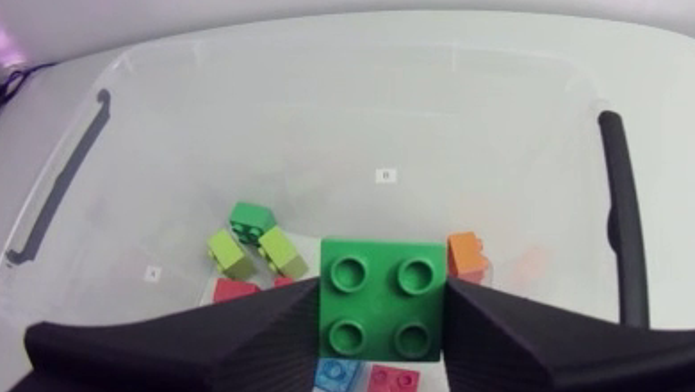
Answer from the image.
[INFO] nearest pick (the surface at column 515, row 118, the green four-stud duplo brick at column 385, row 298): The green four-stud duplo brick at column 385, row 298.
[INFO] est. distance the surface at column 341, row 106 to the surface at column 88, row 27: 63.1 centimeters.
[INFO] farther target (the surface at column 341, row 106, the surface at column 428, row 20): The surface at column 428, row 20.
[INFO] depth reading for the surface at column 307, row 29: 50.2 centimeters.
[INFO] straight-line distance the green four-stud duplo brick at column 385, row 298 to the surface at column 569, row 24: 50.2 centimeters.
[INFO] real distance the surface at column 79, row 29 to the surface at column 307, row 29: 45.2 centimeters.
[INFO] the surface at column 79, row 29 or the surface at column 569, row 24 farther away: The surface at column 79, row 29.
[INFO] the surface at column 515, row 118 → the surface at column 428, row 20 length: 33.6 centimeters.
